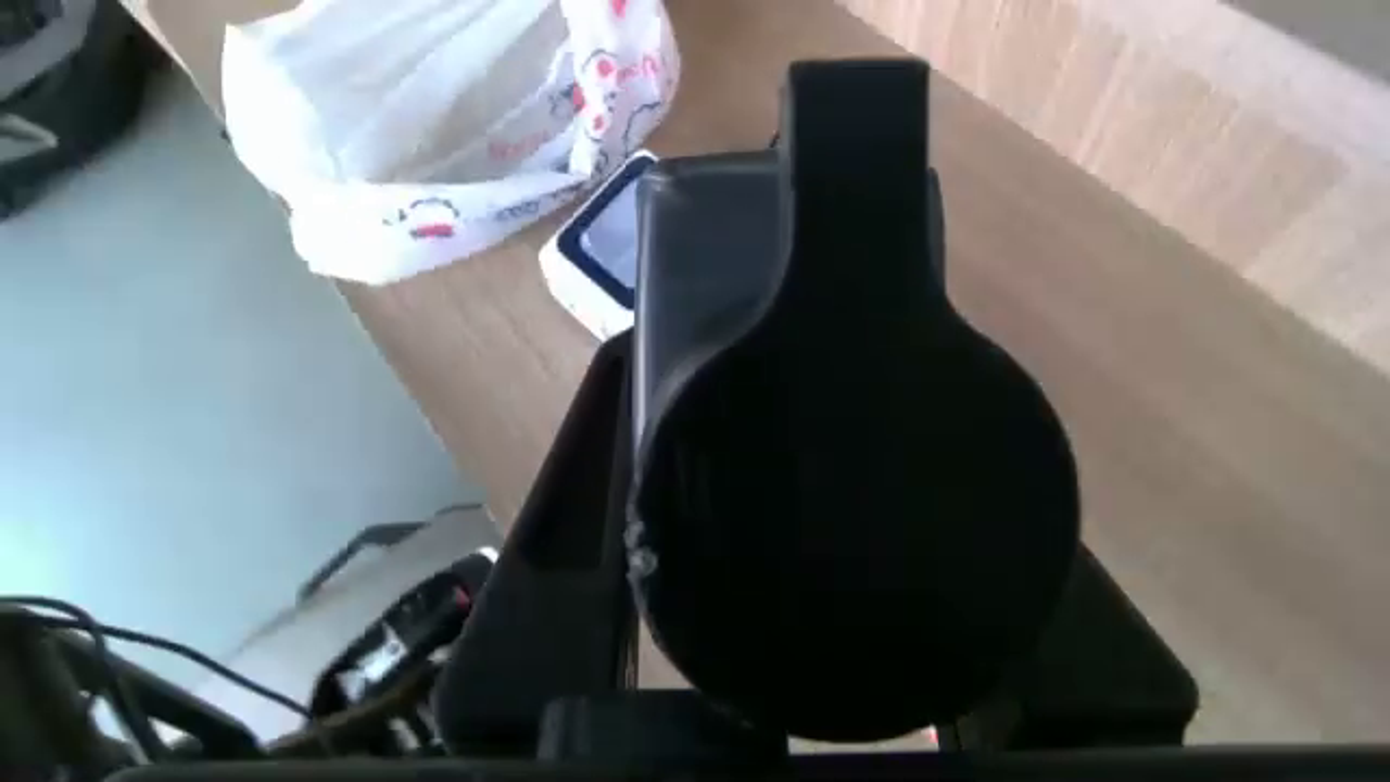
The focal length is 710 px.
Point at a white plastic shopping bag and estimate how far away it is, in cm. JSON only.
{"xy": [431, 116], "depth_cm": 57.8}
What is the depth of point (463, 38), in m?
0.58
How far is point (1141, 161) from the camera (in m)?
0.46
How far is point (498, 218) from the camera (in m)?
0.52
